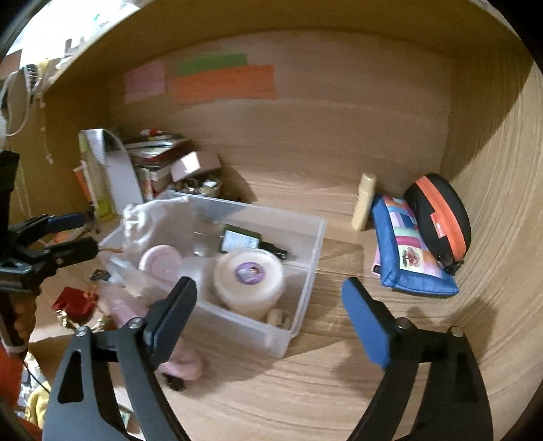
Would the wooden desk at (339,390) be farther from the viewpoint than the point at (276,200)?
no
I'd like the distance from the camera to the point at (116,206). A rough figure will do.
Approximately 40 cm.
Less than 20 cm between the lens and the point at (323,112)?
no
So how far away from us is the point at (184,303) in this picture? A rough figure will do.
Depth: 9 cm.
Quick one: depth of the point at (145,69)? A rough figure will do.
It's roughly 32 cm from the lens.
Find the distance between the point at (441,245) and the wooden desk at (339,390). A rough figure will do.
About 20 cm, straight-line.
